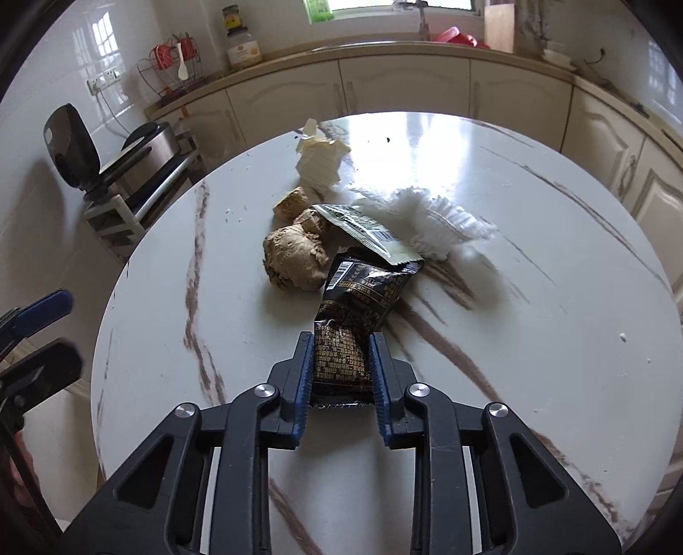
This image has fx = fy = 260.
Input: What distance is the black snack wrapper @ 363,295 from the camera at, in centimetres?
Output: 12.5 cm
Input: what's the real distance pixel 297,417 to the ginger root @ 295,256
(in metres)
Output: 0.105 m
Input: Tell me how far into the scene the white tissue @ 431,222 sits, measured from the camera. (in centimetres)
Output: 15.6 cm
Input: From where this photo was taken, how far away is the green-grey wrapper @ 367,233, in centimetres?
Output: 15.7 cm
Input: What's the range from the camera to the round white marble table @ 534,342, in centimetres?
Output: 11.9 cm
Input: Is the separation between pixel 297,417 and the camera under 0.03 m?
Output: No
